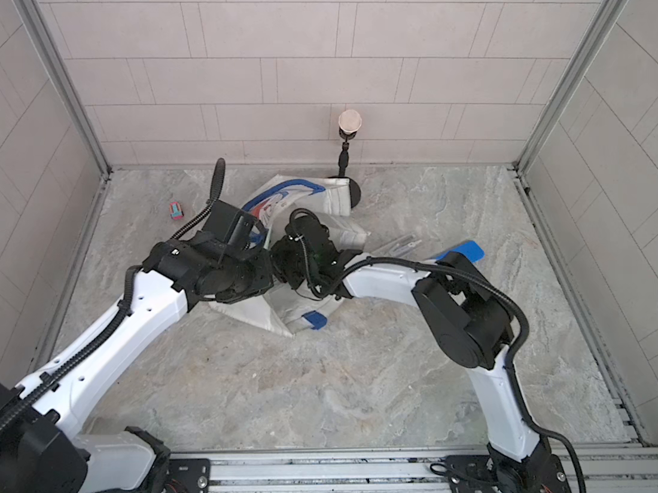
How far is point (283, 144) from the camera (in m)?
1.21
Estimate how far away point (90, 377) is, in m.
0.43
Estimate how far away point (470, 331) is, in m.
0.55
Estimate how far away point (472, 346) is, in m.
0.54
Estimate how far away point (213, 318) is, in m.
0.94
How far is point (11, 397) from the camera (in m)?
0.40
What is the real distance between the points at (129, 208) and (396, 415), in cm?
78.1
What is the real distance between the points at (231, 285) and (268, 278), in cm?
6.3
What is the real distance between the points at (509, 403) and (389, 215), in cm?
57.8
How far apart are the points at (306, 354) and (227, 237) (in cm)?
40.7
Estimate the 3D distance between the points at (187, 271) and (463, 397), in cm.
61.6
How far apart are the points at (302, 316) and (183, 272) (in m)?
0.38
